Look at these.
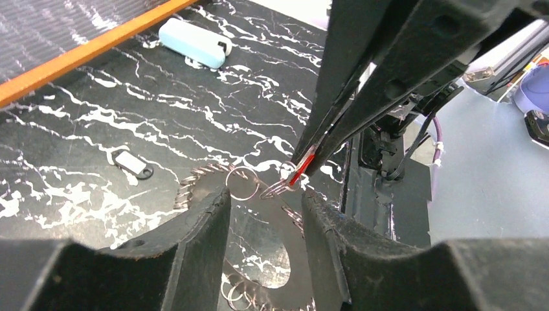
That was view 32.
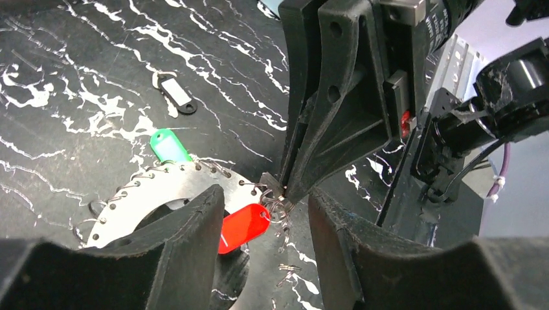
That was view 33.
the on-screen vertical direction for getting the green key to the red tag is down
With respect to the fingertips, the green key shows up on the left side of the frame.
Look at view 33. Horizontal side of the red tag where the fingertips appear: right
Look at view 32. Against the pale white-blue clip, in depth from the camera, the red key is closer.
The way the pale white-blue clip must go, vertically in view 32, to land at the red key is down.
